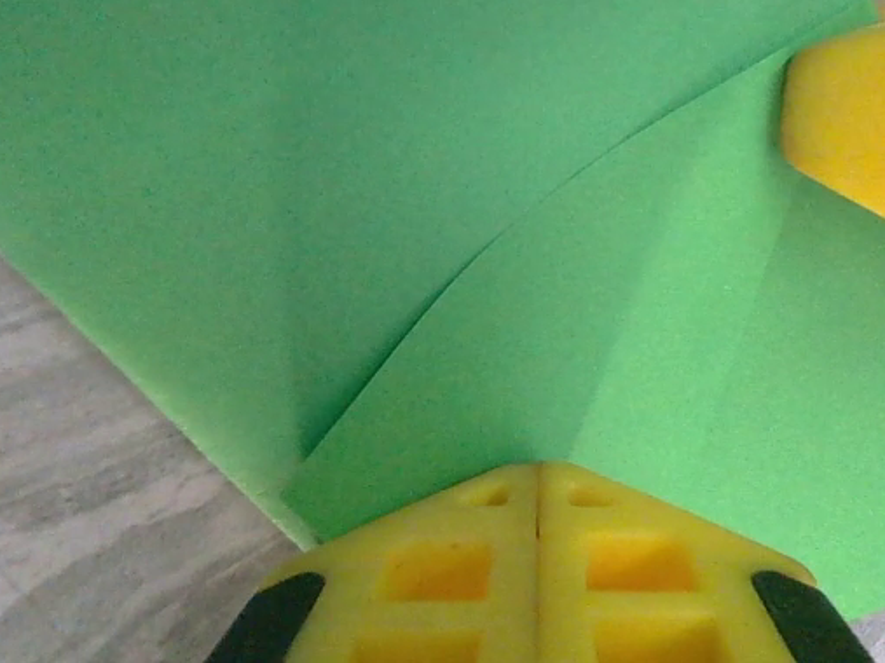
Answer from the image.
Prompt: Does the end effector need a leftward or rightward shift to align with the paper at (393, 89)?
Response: Left.

